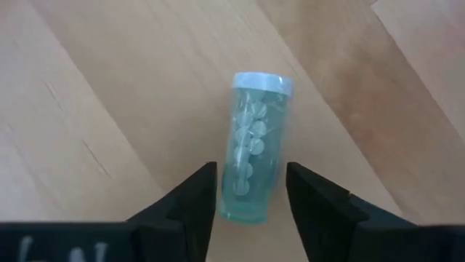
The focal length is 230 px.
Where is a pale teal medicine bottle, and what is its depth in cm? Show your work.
Pixel: (262, 89)
Edge pixels: (247, 223), (264, 72)
Apparent span = sqrt((264 - 247)^2 + (223 - 72)^2) = 152 px
Physical span ≈ 6.3 cm
Distance = focal length * physical span / apparent span = 230 * 6.3 / 152 = 9.5 cm
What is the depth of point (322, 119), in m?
0.119
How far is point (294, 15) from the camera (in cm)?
12.0
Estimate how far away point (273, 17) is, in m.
0.120
